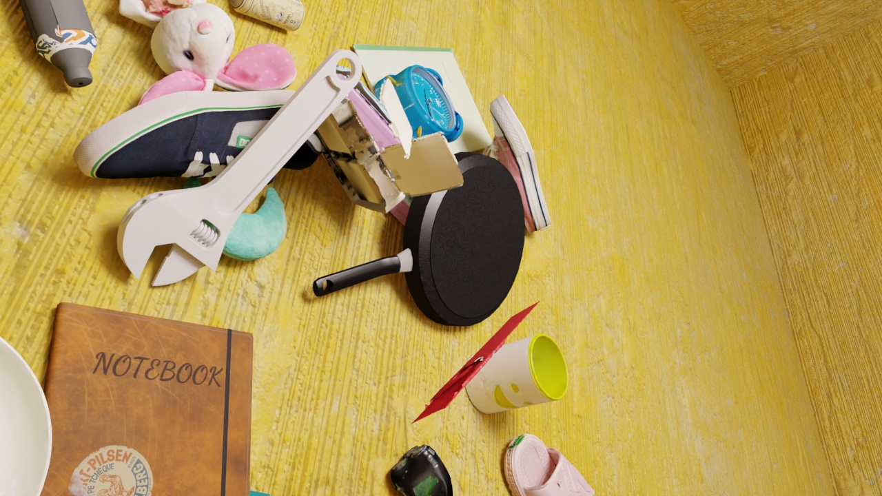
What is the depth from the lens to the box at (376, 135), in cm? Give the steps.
Edges: (385, 84), (380, 212)
Actual span across the view ~ 15.7 cm
Span in pixels = sqrt((385 - 380)**2 + (212 - 84)**2) = 128 px
Focal length ~ 630 px
Distance from the camera = focal length * actual span / span in pixels = 630 * 15.7 / 128 = 77.3 cm
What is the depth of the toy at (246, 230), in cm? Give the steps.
Edges: (183, 188), (273, 188)
Actual span across the view ~ 8.6 cm
Span in pixels = 273 - 183 = 90 px
Distance from the camera = focal length * actual span / span in pixels = 630 * 8.6 / 90 = 60.2 cm
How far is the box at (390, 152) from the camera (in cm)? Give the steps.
Edges: (359, 81), (460, 185)
Actual span across the view ~ 15.3 cm
Span in pixels = sqrt((460 - 359)**2 + (185 - 81)**2) = 145 px
Distance from the camera = focal length * actual span / span in pixels = 630 * 15.3 / 145 = 66.5 cm
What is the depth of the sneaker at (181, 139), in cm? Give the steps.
Edges: (75, 149), (321, 144)
Actual span across the view ~ 22.4 cm
Span in pixels = sqrt((321 - 75)**2 + (149 - 144)**2) = 246 px
Distance from the camera = focal length * actual span / span in pixels = 630 * 22.4 / 246 = 57.4 cm
